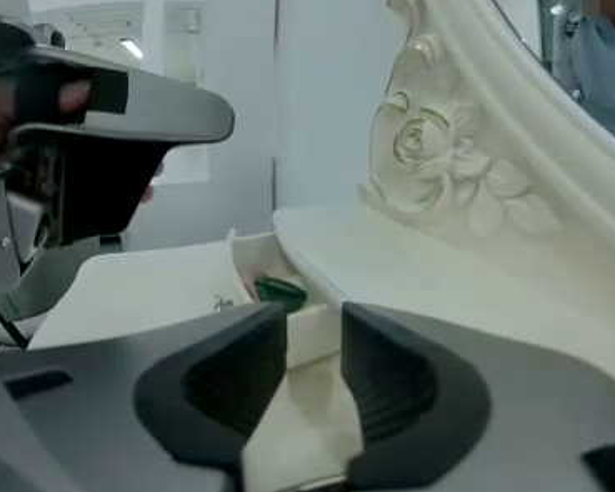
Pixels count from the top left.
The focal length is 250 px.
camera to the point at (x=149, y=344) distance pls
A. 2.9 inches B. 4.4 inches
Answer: A
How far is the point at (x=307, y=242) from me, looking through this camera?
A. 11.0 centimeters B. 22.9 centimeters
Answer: B
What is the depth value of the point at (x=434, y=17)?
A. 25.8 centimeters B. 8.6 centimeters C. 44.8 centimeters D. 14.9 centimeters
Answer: D
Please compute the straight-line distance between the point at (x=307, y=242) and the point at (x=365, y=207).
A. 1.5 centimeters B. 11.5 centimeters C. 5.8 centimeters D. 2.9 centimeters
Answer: B
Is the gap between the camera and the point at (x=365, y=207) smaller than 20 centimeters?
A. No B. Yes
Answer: A
